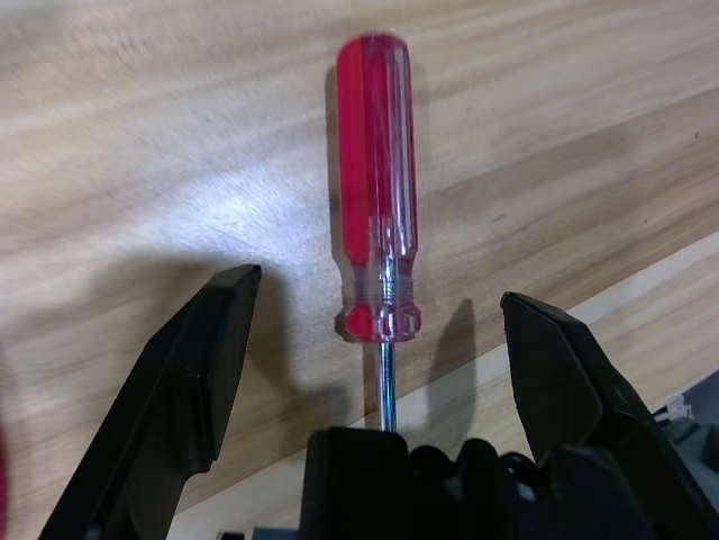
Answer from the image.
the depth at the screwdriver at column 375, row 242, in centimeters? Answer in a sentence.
The screwdriver at column 375, row 242 has a depth from the camera of 11.6 cm.

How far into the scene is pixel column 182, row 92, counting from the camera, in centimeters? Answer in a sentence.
The camera sees pixel column 182, row 92 at a depth of 12.1 cm.

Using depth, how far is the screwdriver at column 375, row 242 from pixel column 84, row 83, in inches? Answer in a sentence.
The Euclidean distance from the screwdriver at column 375, row 242 to pixel column 84, row 83 measures 3.4 in.

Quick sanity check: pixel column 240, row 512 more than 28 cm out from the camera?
no

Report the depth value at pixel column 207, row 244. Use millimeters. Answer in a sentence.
The camera is separated from pixel column 207, row 244 by 119 mm.

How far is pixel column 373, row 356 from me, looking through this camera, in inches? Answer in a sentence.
From the lens, pixel column 373, row 356 is about 5.0 in away.

